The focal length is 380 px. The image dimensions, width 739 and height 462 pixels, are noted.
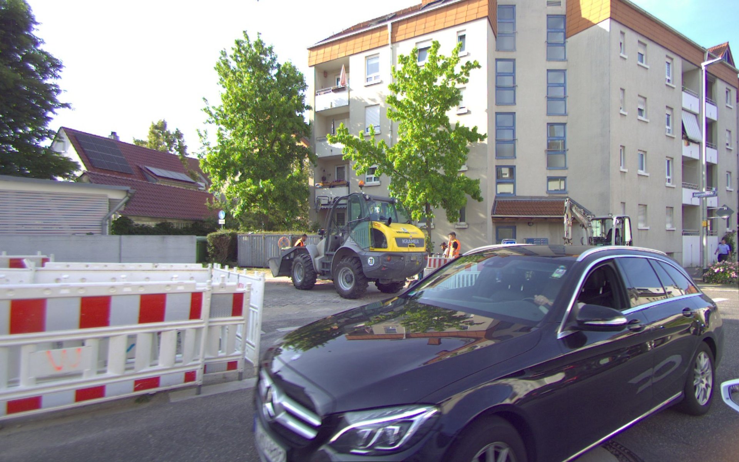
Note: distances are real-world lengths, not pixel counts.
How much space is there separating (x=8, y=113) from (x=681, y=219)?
33.6 metres

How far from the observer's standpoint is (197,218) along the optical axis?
25.1 metres

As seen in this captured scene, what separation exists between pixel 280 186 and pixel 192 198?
10390mm

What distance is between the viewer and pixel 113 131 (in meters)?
31.1

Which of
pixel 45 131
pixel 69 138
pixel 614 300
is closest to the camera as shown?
pixel 614 300

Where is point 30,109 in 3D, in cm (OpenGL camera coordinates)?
(-1110, 387, -1233)

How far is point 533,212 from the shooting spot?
19147 millimetres

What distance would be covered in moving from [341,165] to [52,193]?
683 inches

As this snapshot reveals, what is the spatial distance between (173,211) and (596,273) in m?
23.9

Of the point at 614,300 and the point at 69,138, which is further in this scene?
the point at 69,138

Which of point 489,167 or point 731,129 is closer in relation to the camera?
point 489,167

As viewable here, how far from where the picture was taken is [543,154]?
20304 millimetres

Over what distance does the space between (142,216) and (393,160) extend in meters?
15.1

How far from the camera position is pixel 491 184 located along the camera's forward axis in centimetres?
1994

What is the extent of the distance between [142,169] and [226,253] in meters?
17.2

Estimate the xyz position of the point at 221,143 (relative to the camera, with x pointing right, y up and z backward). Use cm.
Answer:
(-772, 446, -1937)

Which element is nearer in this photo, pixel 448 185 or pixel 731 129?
pixel 448 185

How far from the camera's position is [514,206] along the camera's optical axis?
19447 millimetres

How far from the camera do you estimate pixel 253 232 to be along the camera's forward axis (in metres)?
18.1

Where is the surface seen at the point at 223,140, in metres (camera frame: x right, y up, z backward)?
(-8.10, 4.87, -20.70)

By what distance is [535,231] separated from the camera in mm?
20311

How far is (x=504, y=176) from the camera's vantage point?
20354 mm

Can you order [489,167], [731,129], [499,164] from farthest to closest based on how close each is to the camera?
[731,129] > [499,164] > [489,167]
